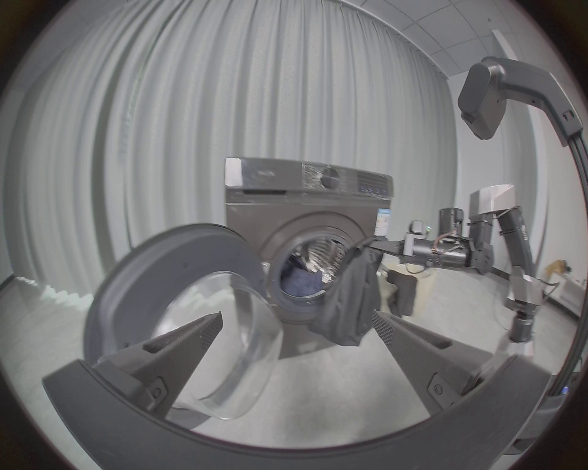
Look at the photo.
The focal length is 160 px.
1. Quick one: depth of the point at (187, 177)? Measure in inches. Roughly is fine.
30 in
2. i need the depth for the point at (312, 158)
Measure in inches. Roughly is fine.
39 in
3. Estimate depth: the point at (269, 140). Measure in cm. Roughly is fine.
88 cm
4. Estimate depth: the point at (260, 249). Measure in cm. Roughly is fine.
46 cm
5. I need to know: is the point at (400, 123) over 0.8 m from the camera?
yes
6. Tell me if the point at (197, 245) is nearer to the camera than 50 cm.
yes
